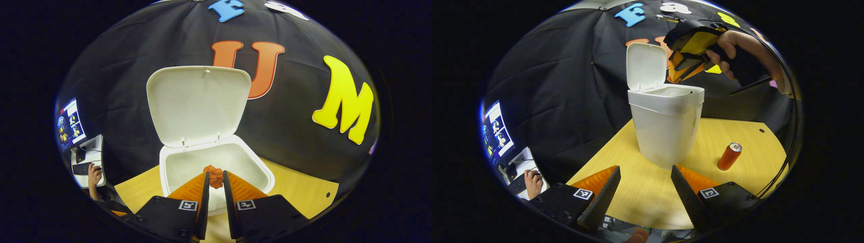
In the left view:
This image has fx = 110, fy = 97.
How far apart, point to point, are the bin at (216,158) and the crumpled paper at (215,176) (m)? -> It comes to 0.194 m.
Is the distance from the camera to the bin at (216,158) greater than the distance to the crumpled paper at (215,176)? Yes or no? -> Yes
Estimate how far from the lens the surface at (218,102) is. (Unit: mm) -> 226 mm or so.
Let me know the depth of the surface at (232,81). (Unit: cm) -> Maybe 20.1 cm.
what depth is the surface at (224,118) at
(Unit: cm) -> About 26.3 cm from the camera.
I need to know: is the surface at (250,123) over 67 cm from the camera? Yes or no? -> No
